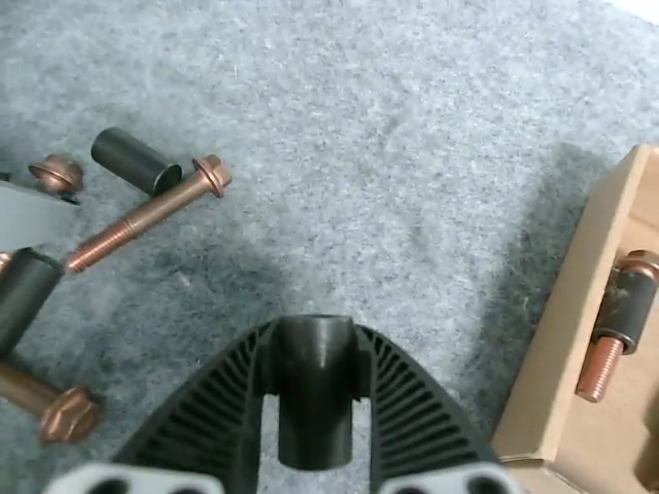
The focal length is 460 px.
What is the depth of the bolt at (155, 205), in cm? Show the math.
True span ≈ 6.6 cm
Opposite edges: (77, 248), (226, 167)
Span in pixels = √((226 − 77)² + (248 − 167)²) = 170 px
Distance = focal length × true span ÷ span in pixels = 460 × 6.6 ÷ 170 = 17.9 cm
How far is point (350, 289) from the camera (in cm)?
19.7
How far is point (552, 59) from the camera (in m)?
0.29
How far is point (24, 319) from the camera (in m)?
0.16
